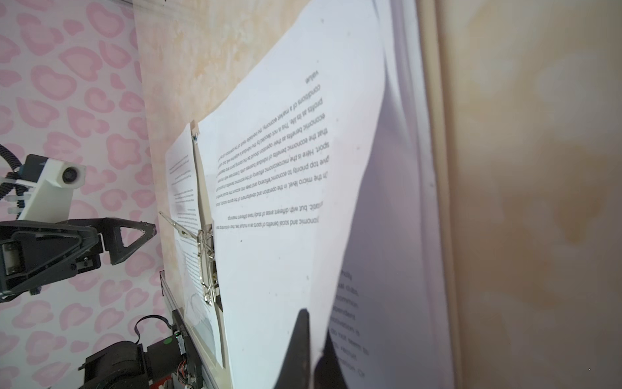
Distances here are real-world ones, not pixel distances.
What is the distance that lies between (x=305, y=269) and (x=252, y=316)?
0.095 m

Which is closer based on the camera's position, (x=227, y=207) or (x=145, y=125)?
(x=227, y=207)

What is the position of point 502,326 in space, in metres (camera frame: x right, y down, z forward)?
(0.057, 0.037, 0.066)

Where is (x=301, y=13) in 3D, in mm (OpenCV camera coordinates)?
(-5, -86, 113)

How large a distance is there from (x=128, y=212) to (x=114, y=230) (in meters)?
0.391

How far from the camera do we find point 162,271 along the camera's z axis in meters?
0.697

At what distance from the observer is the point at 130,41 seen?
23.86 inches

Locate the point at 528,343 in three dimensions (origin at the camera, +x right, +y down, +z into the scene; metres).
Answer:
(0.061, 0.039, 0.062)

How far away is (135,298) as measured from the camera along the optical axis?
0.663 metres

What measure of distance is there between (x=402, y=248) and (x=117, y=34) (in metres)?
0.856

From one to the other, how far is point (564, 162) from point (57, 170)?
43.1cm

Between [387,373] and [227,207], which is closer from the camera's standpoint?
[387,373]

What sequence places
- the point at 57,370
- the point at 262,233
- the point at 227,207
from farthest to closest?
the point at 57,370 → the point at 227,207 → the point at 262,233

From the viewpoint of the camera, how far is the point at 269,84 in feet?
0.461

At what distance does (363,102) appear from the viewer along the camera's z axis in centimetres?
8.8

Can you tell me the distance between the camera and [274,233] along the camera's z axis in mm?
148

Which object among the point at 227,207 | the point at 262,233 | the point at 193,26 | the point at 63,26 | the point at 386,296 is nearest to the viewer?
the point at 386,296

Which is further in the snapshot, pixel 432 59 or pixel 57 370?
pixel 57 370

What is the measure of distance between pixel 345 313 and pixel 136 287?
2.637ft

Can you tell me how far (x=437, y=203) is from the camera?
0.075 meters

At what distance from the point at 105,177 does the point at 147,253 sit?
23.1 centimetres

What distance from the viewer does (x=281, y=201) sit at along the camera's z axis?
0.139m

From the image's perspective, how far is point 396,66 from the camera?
0.077 meters
